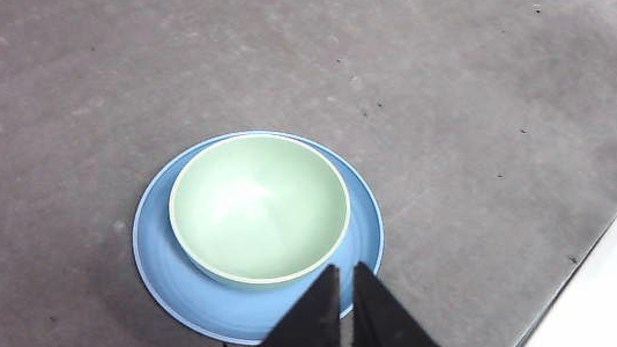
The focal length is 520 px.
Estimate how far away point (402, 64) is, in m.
0.634
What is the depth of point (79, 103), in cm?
50.8
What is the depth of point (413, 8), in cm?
71.5
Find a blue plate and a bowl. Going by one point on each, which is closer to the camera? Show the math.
Blue plate: pixel (235, 315), depth ≈ 39.4 cm
Bowl: pixel (260, 209), depth ≈ 46.1 cm
Comparison: 39.4 < 46.1
Closer: blue plate
